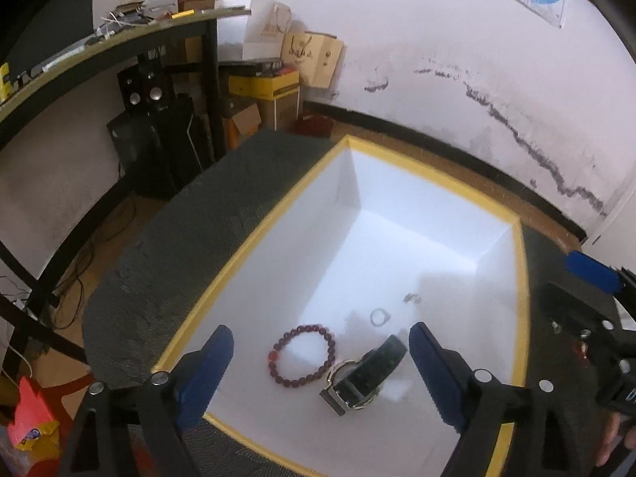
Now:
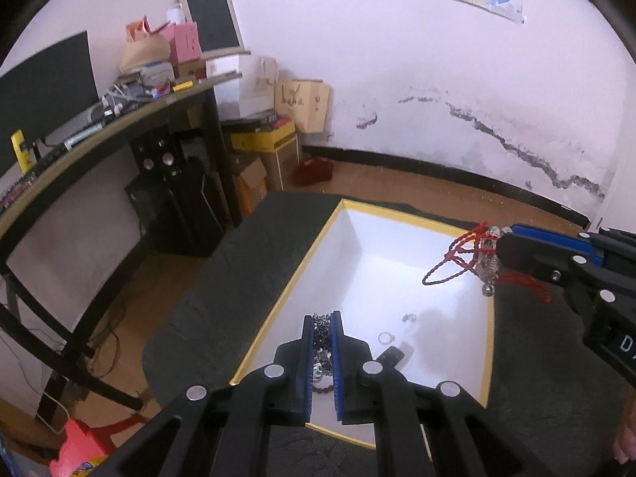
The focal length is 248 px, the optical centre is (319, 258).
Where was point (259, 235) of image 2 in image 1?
[237, 172]
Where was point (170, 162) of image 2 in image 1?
[158, 96]
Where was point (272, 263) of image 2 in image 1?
[247, 205]
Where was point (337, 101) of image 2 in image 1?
[348, 59]
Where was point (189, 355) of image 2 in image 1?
[130, 312]
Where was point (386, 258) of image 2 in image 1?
[389, 219]
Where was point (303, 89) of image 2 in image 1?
[314, 41]
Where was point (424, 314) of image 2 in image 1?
[430, 297]
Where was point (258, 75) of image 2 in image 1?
[269, 21]
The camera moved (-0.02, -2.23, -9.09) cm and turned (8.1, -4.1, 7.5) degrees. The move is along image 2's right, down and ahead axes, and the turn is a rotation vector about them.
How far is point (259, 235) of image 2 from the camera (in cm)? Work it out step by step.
In image 1: (237, 172)
Lens distortion: too large to triangulate
Depth ≈ 49.9 cm
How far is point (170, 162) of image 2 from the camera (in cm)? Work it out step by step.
In image 1: (158, 96)
Lens distortion: too large to triangulate
Depth ≈ 78.7 cm
